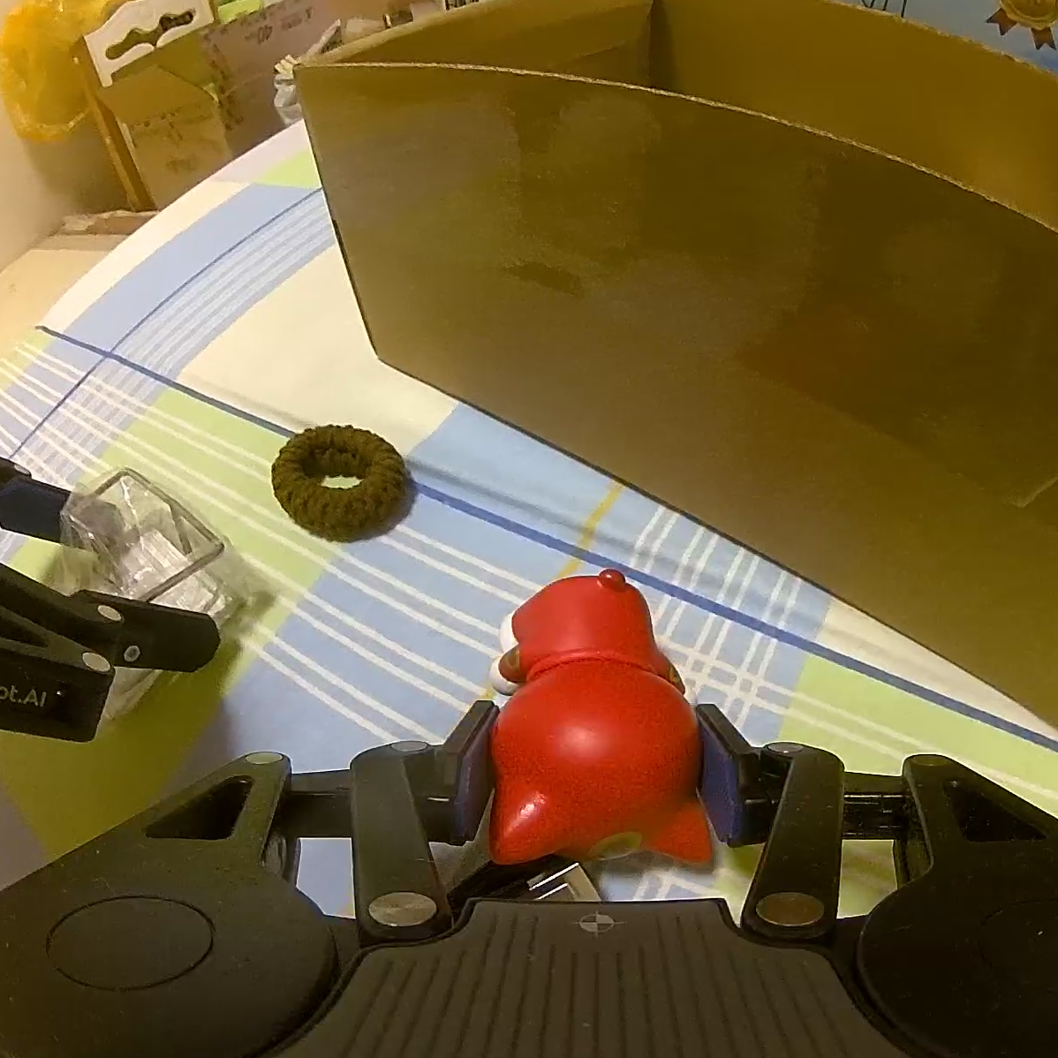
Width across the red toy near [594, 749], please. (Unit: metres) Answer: 0.036 metres
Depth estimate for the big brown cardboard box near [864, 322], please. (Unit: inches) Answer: 4.4 inches
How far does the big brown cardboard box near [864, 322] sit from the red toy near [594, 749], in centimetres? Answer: 9.3 centimetres
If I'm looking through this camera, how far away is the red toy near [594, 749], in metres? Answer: 0.109 metres
